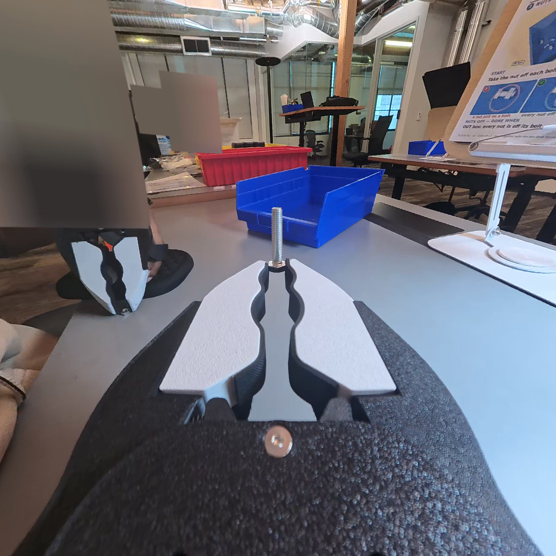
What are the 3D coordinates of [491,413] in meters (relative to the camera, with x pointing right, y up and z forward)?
(0.162, -0.103, 0.177)

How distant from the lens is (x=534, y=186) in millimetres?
1446

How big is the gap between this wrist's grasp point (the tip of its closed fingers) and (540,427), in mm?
223

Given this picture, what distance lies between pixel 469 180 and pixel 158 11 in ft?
18.972

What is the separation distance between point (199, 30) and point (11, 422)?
6.797 metres

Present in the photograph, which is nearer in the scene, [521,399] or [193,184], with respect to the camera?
[521,399]

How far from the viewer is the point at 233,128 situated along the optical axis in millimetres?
1395

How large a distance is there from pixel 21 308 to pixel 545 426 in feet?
7.720

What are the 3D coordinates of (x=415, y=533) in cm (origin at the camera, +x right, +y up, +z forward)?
(2.3, -4.2, 3.8)

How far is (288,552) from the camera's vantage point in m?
0.037

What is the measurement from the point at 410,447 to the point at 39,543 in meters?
0.070

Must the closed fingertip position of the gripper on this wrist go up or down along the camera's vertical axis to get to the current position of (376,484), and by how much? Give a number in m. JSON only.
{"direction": "down", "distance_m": 0.047}

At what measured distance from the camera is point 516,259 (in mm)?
350

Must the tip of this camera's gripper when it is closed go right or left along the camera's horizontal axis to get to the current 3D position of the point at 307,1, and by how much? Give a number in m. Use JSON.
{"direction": "right", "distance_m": 0.501}

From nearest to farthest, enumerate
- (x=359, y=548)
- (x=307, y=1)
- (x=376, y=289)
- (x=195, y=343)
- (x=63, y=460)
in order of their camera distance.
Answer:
(x=359, y=548) < (x=195, y=343) < (x=63, y=460) < (x=376, y=289) < (x=307, y=1)

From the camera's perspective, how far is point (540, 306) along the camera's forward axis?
27.8cm

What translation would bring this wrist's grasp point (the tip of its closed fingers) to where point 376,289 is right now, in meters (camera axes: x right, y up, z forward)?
(0.135, -0.023, 0.174)

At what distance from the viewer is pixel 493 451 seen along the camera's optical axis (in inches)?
6.17

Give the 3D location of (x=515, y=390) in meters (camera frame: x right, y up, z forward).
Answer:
(0.195, -0.092, 0.192)

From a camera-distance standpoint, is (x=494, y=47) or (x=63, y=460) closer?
(x=63, y=460)

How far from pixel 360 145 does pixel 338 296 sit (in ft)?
17.375

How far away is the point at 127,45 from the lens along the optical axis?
4.958 metres

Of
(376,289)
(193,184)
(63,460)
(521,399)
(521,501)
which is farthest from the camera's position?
(193,184)

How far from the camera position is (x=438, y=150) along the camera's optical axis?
197.5cm

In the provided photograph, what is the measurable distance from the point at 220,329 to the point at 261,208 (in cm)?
51.2

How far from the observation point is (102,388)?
20.6 cm

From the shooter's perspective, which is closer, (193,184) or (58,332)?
(58,332)
